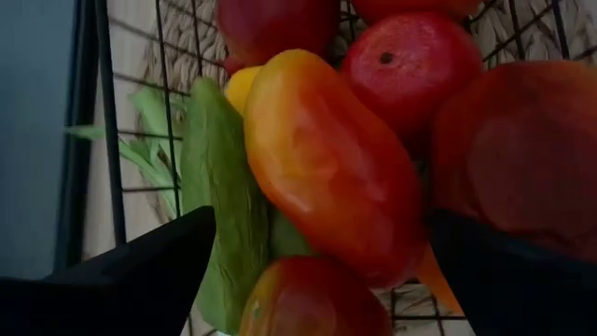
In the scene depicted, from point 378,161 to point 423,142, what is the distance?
0.040 meters

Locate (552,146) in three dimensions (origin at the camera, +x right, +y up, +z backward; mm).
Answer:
(77, 8, -91)

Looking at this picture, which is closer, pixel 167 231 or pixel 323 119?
pixel 167 231

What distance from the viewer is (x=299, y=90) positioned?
0.374ft

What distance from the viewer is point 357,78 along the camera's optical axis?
13.6 cm

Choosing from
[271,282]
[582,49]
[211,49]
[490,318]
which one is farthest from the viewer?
[211,49]

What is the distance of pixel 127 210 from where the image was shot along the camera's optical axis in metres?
0.298

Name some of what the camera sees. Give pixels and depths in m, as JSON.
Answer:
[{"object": "large orange-red fruit", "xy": [326, 168], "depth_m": 0.111}]

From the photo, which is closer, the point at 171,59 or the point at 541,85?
the point at 541,85

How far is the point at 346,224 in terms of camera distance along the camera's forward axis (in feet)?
0.371

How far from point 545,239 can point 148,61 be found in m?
0.324

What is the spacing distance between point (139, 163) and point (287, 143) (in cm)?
21.7

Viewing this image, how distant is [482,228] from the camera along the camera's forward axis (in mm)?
86

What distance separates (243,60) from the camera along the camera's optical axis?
18.8 cm

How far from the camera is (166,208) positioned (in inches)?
11.01

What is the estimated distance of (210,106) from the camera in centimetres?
13.5

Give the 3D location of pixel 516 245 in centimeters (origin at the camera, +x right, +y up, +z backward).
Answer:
(5.4, -1.9, -7.5)

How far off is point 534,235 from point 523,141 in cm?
2.9
